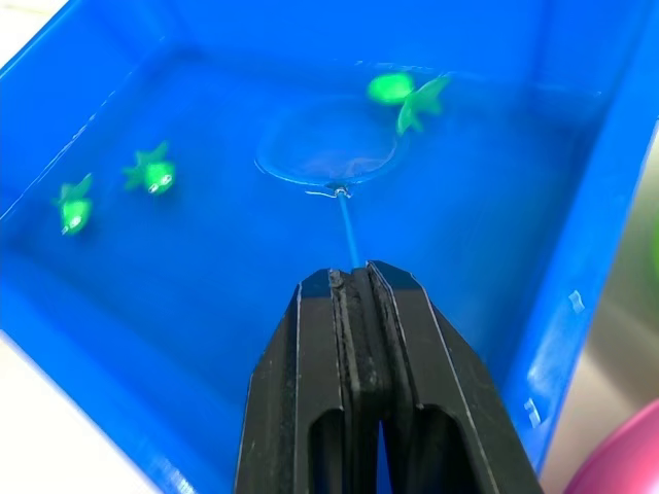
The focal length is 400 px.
Which one is farther, camera-wise: the surface at 36,241 or the surface at 50,459? Use a full sentence.

As for the surface at 36,241 and the surface at 50,459, the farther away is the surface at 36,241.

Which one is deeper in the image, the surface at 476,358 or the surface at 438,222? Use a full sentence.

As for the surface at 438,222 and the surface at 476,358, the farther away is the surface at 438,222.

Find how much deeper the surface at 204,49 is than the surface at 345,112 in this image. Use a full sentence.

The surface at 204,49 is more remote from the camera than the surface at 345,112 by 6.5cm.

distance camera the surface at 360,345
Use a full sentence.

In this image, the depth of the surface at 360,345 is roughly 6.6cm.

Determine the distance from the surface at 50,459 to the surface at 360,345. Use a full sentence.

The surface at 360,345 lies at a distance from the surface at 50,459 of about 17.0cm.

